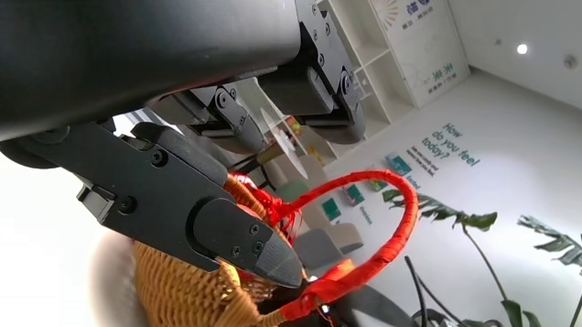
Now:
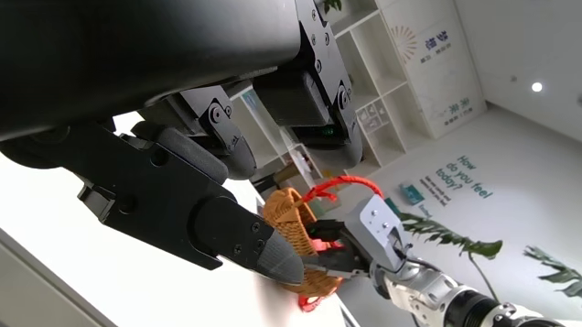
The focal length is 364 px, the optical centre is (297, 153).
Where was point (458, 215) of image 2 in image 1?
[446, 185]
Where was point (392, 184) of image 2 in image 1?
[378, 156]
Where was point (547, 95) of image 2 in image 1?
[533, 57]
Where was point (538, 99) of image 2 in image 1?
[523, 61]
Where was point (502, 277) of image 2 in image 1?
[494, 245]
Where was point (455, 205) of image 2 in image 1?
[443, 174]
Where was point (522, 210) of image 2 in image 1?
[511, 176]
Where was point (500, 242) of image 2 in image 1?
[494, 214]
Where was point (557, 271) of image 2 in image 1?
[552, 239]
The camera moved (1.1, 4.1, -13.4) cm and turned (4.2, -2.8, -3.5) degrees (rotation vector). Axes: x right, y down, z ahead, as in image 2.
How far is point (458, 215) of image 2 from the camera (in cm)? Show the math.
In image 1: (446, 185)
Lens distortion: small
Without the rotation = (446, 185) rotated by (-4.2, 2.8, 3.5) degrees = (466, 223)
Disparity in x = 466 - 458 = 8 px, too small to triangulate
Depth by eye: about 326.4 cm
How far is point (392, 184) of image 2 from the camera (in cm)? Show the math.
In image 1: (378, 156)
Lens distortion: small
Without the rotation = (378, 156) rotated by (-4.2, 2.8, 3.5) degrees = (396, 189)
Disparity in y = 189 - 184 = 5 px, too small to triangulate
Depth by eye: about 396.8 cm
